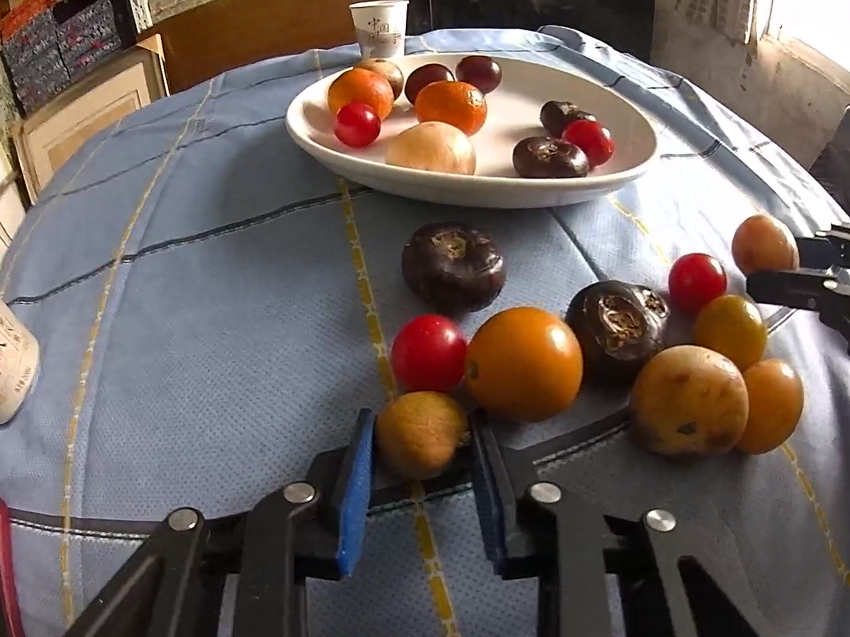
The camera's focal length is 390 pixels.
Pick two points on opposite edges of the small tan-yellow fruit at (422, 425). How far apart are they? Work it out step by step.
Real size ≈ 2.7 cm
Endpoints: (422, 391), (422, 480)
Apparent size = 480 - 391 = 89 px
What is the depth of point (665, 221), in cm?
19.8
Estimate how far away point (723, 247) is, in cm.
18.7
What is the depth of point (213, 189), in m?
0.231
